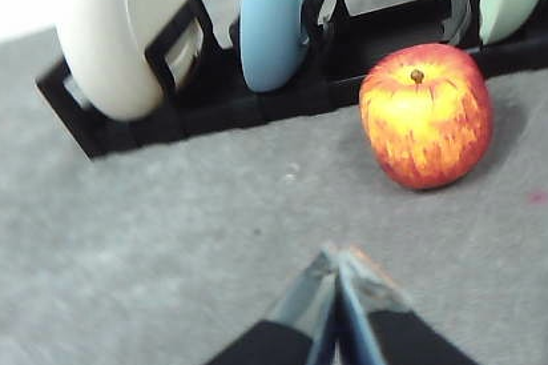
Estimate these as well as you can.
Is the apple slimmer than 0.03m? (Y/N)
N
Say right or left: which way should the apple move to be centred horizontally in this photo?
left
